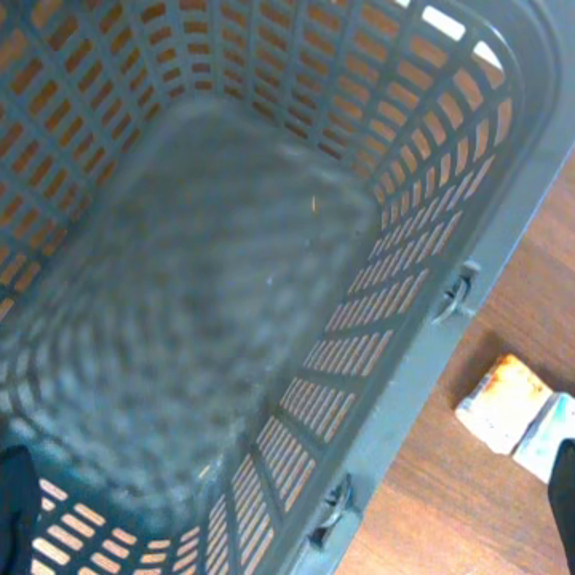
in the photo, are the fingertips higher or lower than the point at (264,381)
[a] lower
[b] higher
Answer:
a
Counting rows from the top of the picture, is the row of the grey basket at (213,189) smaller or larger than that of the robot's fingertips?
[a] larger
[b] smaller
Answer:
b
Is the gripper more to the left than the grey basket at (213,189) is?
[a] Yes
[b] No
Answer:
b
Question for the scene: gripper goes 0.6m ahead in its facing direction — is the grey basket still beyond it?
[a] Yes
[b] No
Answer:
b
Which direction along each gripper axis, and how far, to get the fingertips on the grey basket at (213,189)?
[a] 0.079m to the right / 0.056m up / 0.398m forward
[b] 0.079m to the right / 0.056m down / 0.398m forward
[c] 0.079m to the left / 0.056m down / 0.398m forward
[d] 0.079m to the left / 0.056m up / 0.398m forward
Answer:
c
